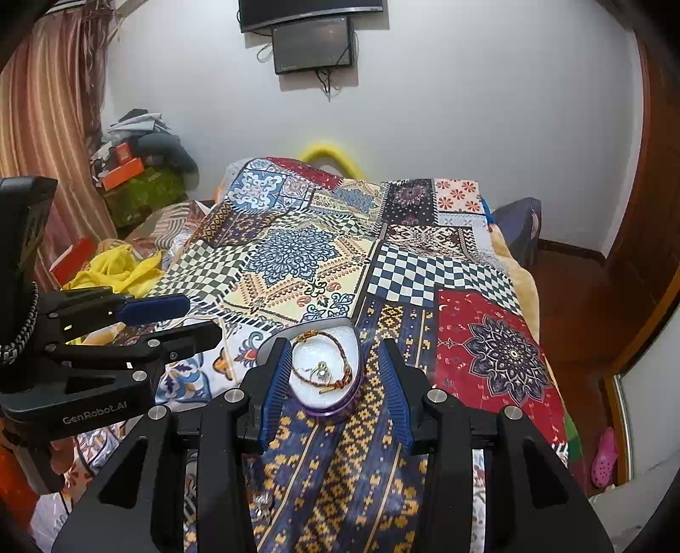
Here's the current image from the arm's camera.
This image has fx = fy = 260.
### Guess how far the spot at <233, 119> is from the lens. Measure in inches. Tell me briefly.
The camera sees the spot at <233, 119> at a depth of 49.6 inches.

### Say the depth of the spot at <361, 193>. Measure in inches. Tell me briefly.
In camera coordinates, the spot at <361, 193> has a depth of 28.2 inches.

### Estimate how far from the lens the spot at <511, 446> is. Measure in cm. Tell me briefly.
The range from the camera to the spot at <511, 446> is 4.8 centimetres.

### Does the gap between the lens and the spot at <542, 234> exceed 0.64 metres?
yes

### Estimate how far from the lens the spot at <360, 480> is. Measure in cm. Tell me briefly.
Along the camera's viewing axis, the spot at <360, 480> is 15.5 centimetres out.

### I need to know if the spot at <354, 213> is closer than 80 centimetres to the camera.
yes

